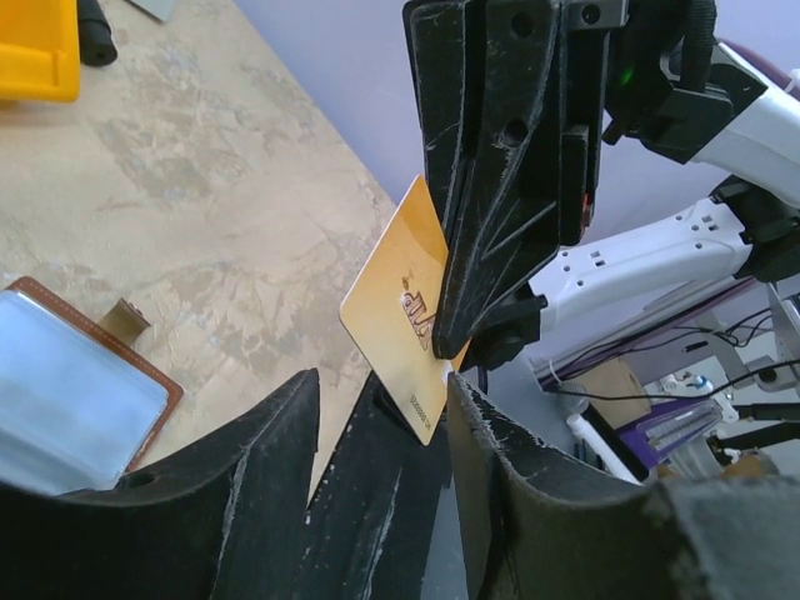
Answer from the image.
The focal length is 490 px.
So how far away from us is the tan-gold credit card in this picture?
(A) 13.9 centimetres (B) 19.9 centimetres
=> A
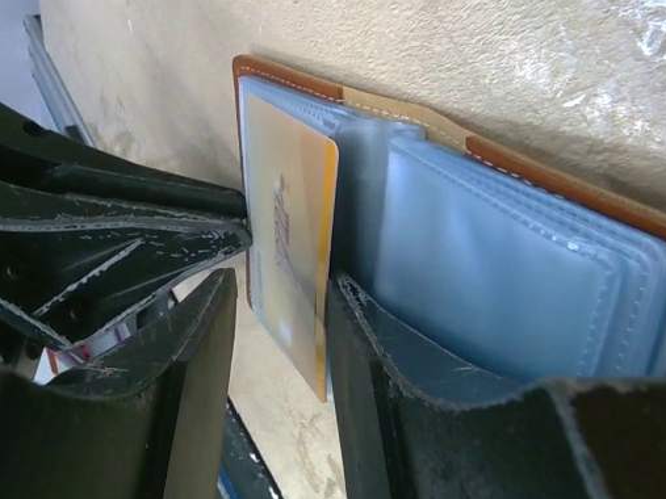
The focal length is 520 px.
So how far away from us is the tan-gold credit card in this picture?
(A) 14.1 centimetres (B) 30.2 centimetres
=> A
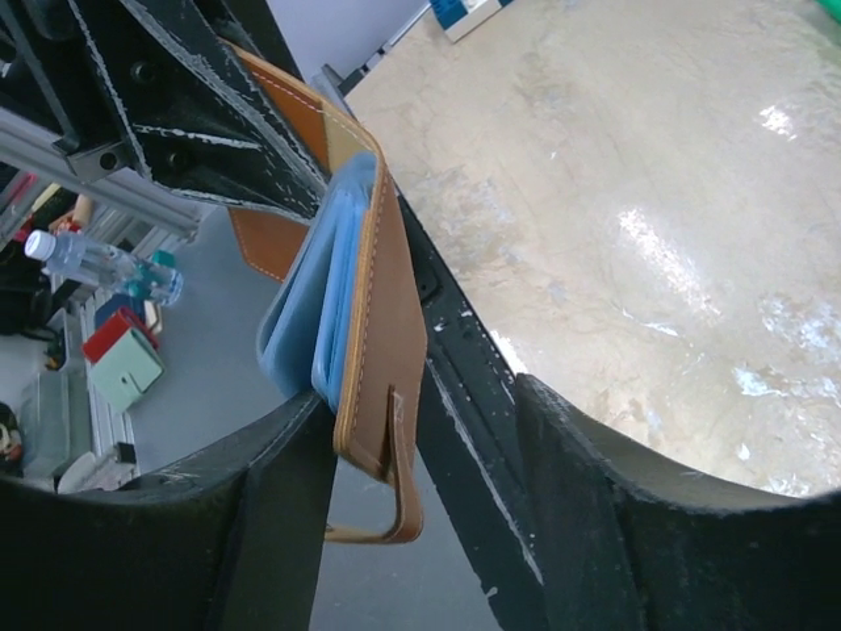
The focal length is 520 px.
So how far away from us is the leather at (386, 334) in this picture?
(A) 27.6 centimetres (B) 13.3 centimetres
=> B
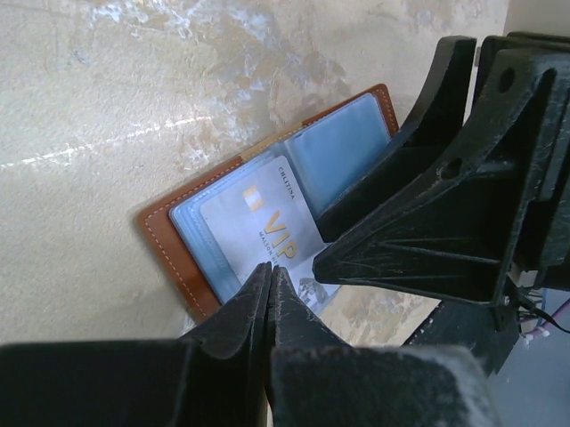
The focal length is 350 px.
So how far away from us is the card holder at (163, 237) in this picture?
(A) 14.7 centimetres (B) 6.9 centimetres
=> A
